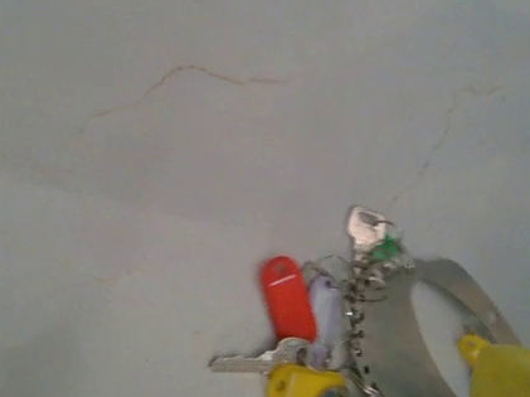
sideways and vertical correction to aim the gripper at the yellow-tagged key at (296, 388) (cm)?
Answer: Right: 3.6 centimeters, down: 11.4 centimeters.
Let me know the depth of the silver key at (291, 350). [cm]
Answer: Approximately 24.3 centimeters.
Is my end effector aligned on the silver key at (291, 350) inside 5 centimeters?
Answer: No.
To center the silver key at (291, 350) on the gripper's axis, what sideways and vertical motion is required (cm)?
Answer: Right: 3.5 centimeters, down: 10.6 centimeters.
